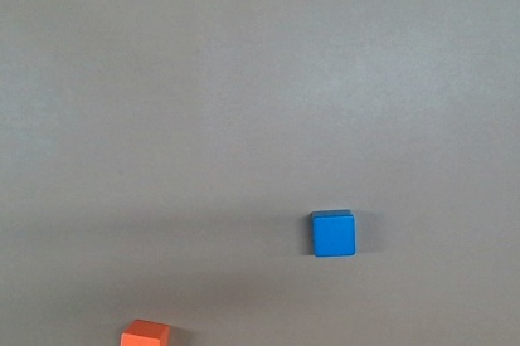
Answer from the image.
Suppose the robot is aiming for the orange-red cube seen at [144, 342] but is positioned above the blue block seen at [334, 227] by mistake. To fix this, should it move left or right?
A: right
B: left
B
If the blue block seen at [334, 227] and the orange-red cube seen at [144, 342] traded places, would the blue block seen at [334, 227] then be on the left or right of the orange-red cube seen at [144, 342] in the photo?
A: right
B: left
B
